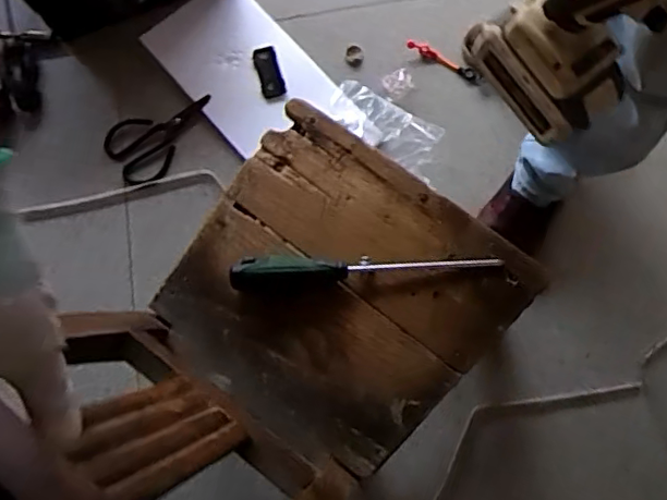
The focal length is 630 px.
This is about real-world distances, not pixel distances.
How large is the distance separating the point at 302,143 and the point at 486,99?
398mm

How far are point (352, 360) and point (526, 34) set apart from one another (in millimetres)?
325

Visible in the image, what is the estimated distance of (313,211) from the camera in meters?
0.643

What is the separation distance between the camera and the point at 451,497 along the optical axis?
81.5 cm

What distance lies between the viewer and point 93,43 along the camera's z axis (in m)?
0.955

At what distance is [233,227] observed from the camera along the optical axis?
64.6 cm

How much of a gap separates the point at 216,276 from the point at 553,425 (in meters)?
0.499

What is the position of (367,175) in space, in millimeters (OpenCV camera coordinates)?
(36, -76, 641)

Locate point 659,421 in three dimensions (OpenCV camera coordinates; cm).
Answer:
(42.8, 22.5, 79.4)

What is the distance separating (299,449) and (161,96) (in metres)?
0.692

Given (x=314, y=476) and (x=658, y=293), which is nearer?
(x=314, y=476)

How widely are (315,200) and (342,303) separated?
111 millimetres

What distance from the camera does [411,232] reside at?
2.041ft

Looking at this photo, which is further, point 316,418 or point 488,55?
point 316,418

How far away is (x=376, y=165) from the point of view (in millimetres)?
642

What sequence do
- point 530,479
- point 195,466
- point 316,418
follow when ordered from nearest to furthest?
point 195,466 < point 316,418 < point 530,479

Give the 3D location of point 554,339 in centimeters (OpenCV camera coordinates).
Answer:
(30.9, 12.5, 86.0)

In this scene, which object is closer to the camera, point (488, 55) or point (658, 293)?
point (488, 55)

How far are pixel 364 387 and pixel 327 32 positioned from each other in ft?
2.050

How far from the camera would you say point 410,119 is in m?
0.842

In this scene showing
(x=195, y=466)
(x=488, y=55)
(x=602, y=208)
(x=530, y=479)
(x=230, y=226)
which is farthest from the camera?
(x=602, y=208)

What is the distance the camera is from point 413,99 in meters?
0.936

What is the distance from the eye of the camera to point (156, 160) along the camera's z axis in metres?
0.971
